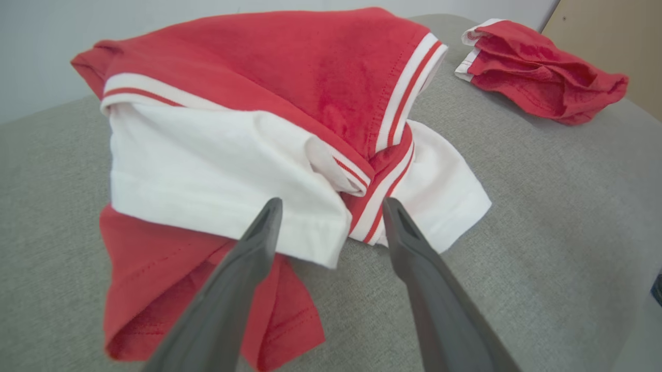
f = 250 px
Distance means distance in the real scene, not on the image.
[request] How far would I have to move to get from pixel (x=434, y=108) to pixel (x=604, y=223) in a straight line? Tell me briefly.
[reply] The straight-line distance between pixel (x=434, y=108) and pixel (x=604, y=223) is 17.7 centimetres.
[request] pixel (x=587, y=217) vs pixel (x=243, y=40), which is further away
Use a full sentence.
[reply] Seen from the camera, of pixel (x=587, y=217) and pixel (x=243, y=40) the further one is pixel (x=587, y=217).
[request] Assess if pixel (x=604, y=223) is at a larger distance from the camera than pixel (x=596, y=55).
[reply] No
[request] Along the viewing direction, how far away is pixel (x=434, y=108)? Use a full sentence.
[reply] In this image, the depth of pixel (x=434, y=108) is roughly 26.3 centimetres.
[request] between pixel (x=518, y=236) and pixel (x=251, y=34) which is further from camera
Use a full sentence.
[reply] Of pixel (x=518, y=236) and pixel (x=251, y=34), the one sitting further away is pixel (x=518, y=236).
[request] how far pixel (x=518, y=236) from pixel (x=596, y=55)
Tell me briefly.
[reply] The estimated distance from pixel (x=596, y=55) to pixel (x=518, y=236) is 115.5 centimetres.
